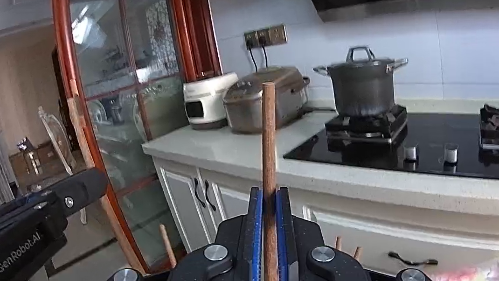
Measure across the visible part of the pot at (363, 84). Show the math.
Physical size ≈ 25.7 cm
Opposite edges: (313, 68), (394, 93)
Apparent size = sqrt((394 - 313)^2 + (93 - 68)^2) = 85 px
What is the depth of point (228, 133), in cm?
118.5
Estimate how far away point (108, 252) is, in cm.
174.6
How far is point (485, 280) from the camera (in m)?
0.33
